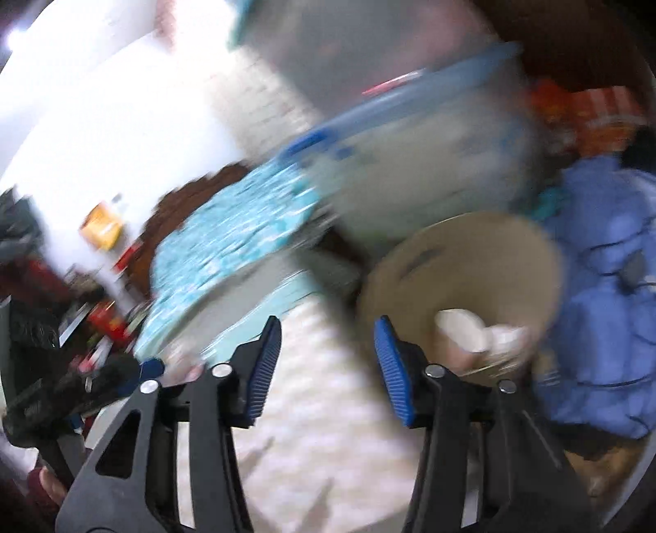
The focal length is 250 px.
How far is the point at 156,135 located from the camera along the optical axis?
6.242 feet

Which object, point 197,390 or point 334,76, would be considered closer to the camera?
point 197,390

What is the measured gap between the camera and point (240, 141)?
2290mm

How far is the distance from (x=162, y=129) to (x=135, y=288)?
64.54 inches

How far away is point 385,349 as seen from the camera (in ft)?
0.325

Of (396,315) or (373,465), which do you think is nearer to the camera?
(373,465)

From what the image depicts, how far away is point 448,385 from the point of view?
63mm

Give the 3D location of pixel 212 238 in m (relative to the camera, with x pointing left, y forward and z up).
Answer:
(0.791, 1.611, 0.181)

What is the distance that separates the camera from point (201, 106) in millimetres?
2060

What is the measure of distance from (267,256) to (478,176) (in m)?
0.466

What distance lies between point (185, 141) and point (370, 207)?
2515mm

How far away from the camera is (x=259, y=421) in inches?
8.46

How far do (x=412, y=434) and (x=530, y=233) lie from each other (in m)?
0.229

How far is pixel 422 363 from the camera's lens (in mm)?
81

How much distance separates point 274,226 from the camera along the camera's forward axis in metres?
0.717

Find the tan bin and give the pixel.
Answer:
(484, 254)

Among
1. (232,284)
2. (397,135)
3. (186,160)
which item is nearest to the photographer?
(397,135)

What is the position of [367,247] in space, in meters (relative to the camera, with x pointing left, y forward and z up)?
(-0.096, 0.609, 0.040)
